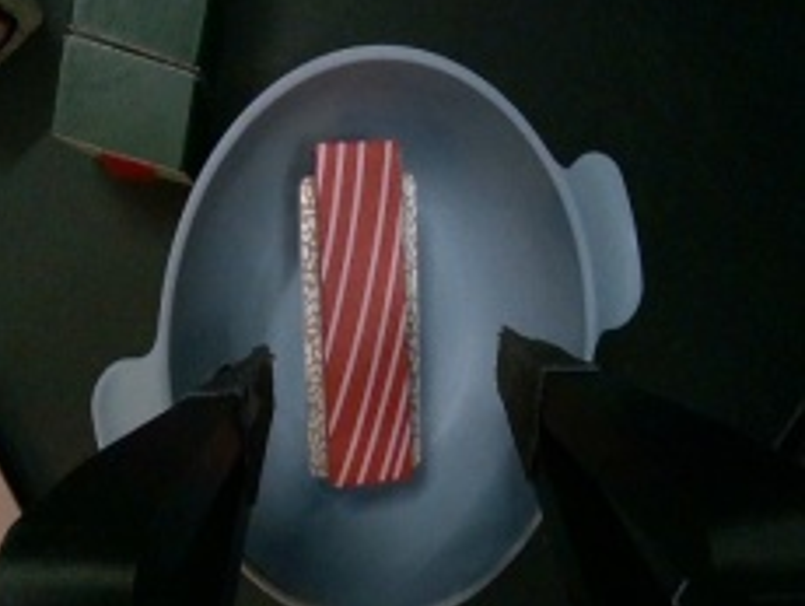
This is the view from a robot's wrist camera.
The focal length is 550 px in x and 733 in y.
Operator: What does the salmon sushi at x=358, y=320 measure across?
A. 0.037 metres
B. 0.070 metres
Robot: A. 0.037 metres
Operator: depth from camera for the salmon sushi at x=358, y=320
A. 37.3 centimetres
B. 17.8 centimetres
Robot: B. 17.8 centimetres
